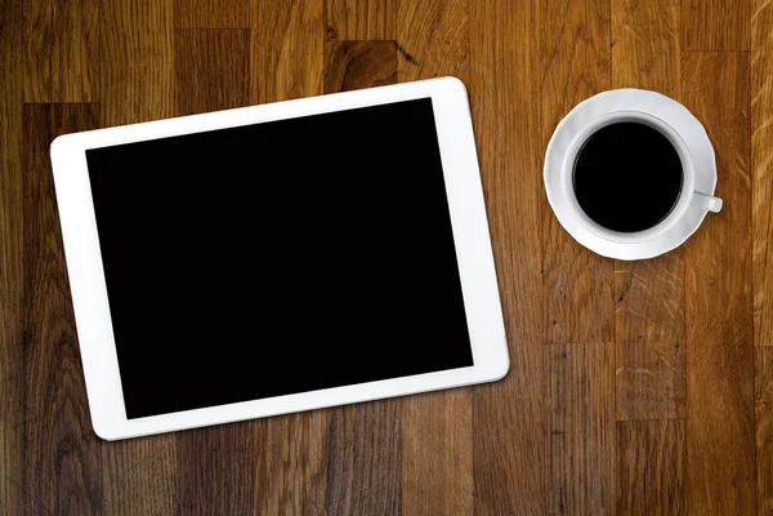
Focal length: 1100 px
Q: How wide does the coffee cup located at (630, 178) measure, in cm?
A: About 9.2 cm
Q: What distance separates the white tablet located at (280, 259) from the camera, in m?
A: About 0.646 m
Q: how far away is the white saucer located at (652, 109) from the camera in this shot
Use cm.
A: About 63.4 cm
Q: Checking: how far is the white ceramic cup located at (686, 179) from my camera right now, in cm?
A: About 60.9 cm
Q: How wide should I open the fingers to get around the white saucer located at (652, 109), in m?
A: About 0.099 m
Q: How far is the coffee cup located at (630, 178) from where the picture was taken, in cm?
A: About 61.2 cm
